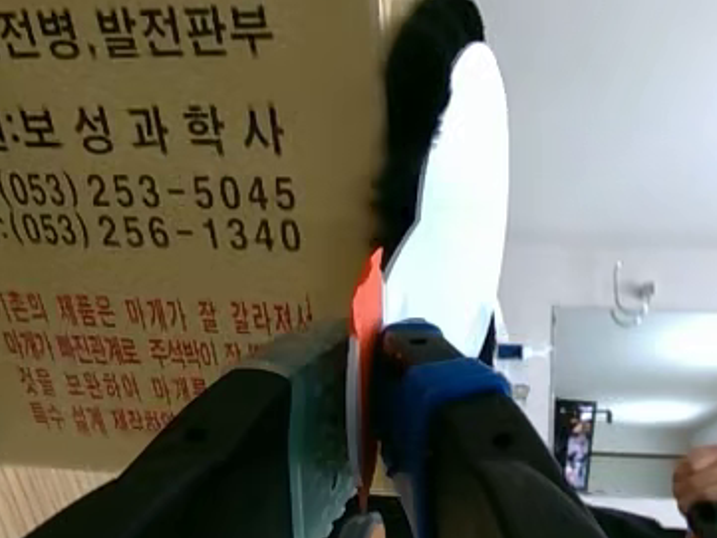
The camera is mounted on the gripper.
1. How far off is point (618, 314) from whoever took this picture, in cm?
Maybe 236.5 centimeters.
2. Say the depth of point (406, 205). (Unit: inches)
Point (406, 205) sits about 5.2 inches away.
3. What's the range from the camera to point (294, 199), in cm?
The camera is 13.6 centimeters from point (294, 199).
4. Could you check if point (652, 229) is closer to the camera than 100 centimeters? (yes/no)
No
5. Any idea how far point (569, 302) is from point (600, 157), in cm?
I'd say 63.6 centimeters.
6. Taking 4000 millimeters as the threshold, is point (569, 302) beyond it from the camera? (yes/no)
No
